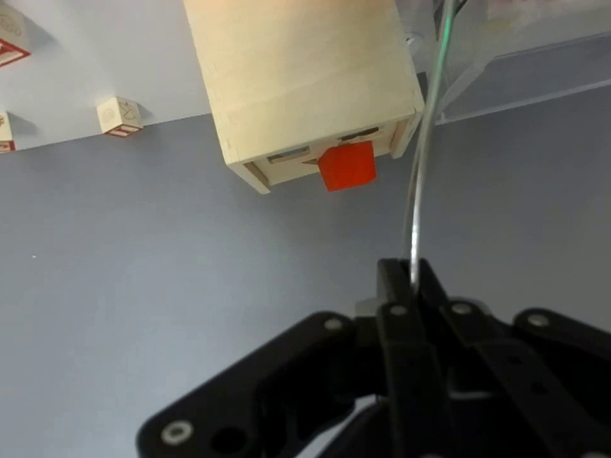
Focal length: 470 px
camera distance: the spot at (x=348, y=18) less than the spot at (x=604, y=352)? -> no
camera distance: the spot at (x=262, y=415) less than the spot at (x=34, y=341)? -> yes
camera distance: the spot at (x=51, y=392) less than the spot at (x=387, y=352)? -> no
Camera-to-spot at (x=313, y=35) range in cm? -> 32 cm
